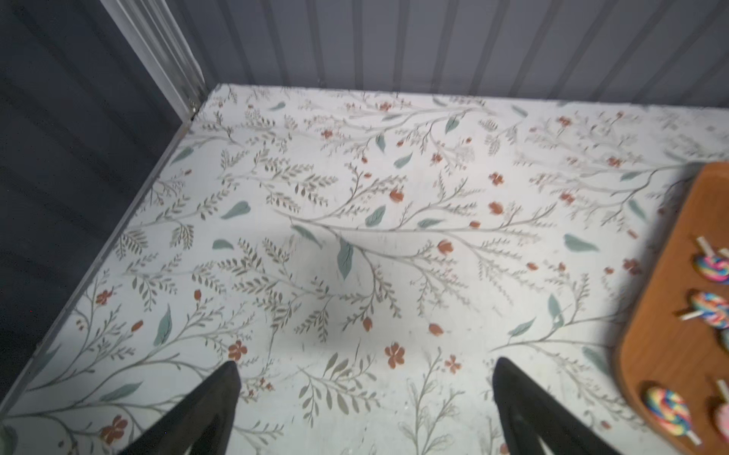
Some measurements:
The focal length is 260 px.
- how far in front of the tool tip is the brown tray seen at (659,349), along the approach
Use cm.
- around 7.4 centimeters
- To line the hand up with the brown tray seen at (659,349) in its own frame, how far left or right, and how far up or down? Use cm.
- 22.9 centimeters right and 8.1 centimeters down
